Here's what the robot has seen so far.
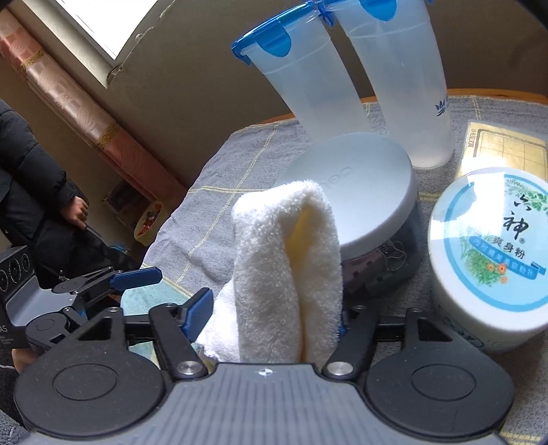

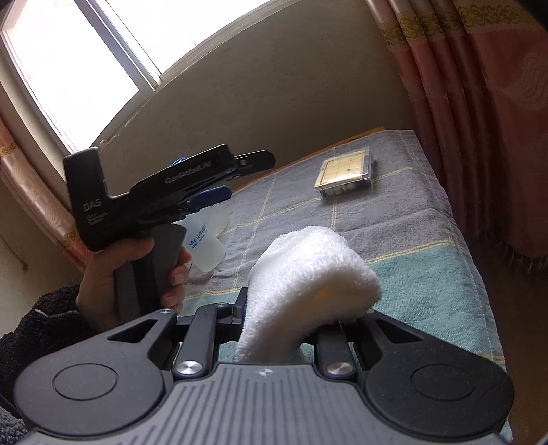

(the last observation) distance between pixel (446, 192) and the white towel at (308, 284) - 76.1 cm
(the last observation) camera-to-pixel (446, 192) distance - 61.1 cm
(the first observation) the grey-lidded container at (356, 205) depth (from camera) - 12.9 cm
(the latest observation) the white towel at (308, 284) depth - 7.8 cm
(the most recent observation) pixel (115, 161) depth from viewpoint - 89.6 cm
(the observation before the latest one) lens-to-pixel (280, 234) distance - 8.9 cm
